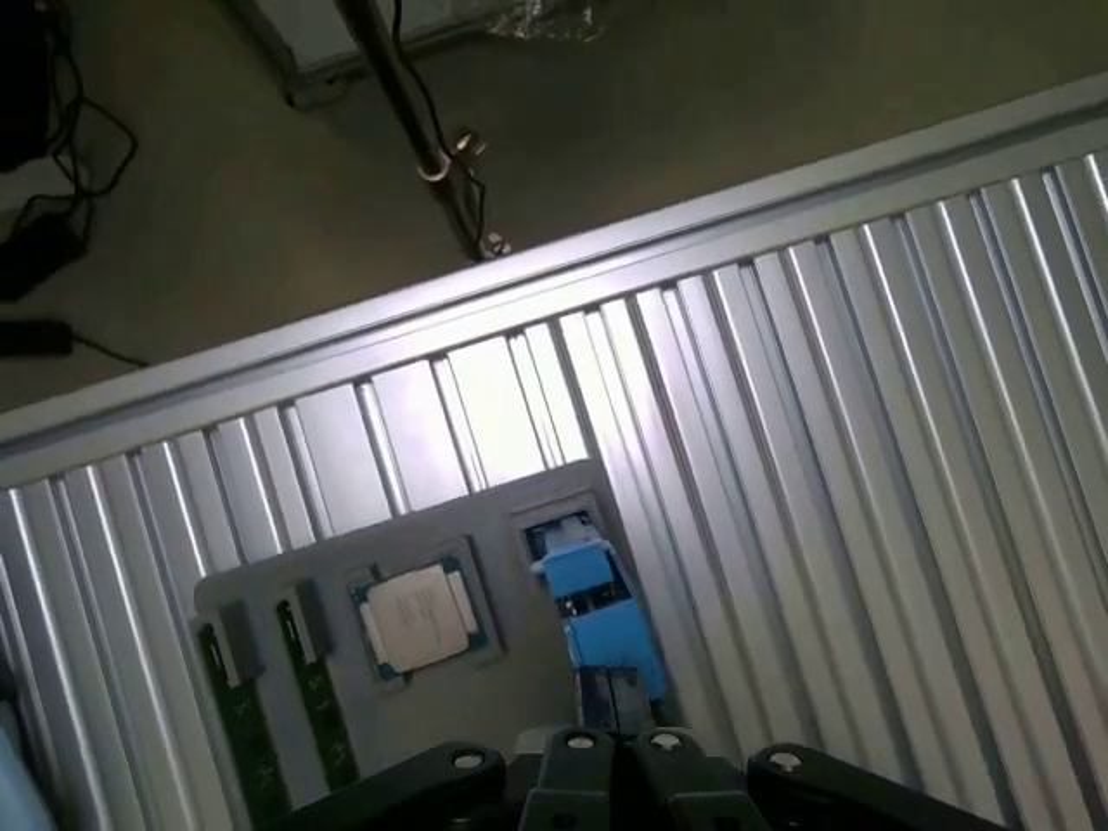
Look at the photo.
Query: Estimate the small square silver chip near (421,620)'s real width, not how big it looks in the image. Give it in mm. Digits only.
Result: 49
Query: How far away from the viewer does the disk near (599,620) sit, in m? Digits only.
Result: 0.169
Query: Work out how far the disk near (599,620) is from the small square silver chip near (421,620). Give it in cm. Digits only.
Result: 15.9
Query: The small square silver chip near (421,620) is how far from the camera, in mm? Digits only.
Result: 306
